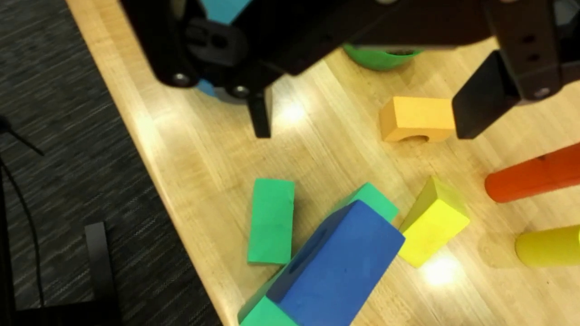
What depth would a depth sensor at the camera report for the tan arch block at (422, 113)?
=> 33.0 cm
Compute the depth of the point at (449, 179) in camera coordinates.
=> 35.4 cm
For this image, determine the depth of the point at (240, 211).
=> 30.5 cm
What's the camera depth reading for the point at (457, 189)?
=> 34.9 cm
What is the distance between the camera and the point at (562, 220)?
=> 36.5 cm
